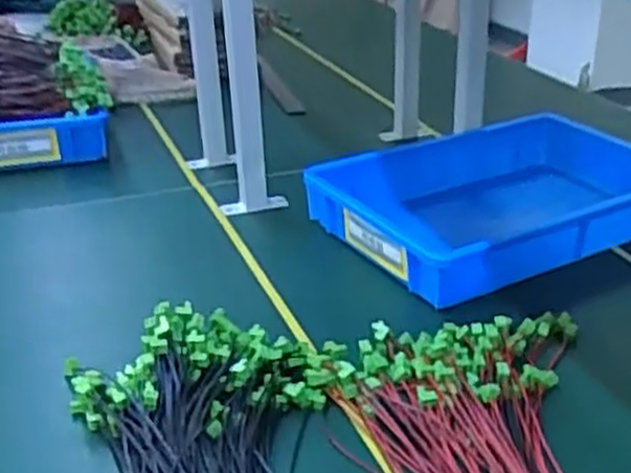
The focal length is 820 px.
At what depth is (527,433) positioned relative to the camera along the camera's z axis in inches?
26.60

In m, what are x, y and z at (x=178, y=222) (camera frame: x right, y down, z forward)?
(-0.170, -0.016, 1.052)

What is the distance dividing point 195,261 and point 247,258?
3.06 inches

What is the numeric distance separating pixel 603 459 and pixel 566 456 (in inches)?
1.28

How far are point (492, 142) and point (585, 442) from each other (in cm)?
49.4

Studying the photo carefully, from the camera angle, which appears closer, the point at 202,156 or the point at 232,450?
the point at 232,450

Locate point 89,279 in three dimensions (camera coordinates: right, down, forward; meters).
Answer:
(-0.292, 0.058, 1.099)

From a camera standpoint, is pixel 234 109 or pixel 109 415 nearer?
pixel 109 415

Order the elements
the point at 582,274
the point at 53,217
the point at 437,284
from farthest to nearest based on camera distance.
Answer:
the point at 53,217, the point at 582,274, the point at 437,284

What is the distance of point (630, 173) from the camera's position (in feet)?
3.633

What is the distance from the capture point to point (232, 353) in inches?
29.67

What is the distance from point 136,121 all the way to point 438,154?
0.453m

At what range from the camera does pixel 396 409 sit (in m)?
0.696

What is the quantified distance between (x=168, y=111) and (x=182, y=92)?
3.9 cm

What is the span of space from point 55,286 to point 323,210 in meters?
0.384

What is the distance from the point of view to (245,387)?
721 mm

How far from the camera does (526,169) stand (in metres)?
1.130

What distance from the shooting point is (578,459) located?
28.27 inches

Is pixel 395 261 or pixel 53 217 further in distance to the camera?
pixel 53 217

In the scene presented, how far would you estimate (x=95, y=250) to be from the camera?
108.6cm

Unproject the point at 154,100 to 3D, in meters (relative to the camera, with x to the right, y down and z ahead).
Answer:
(-0.255, -0.215, 1.366)

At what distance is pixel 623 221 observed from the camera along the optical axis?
955 millimetres

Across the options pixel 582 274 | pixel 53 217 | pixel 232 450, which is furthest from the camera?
pixel 53 217
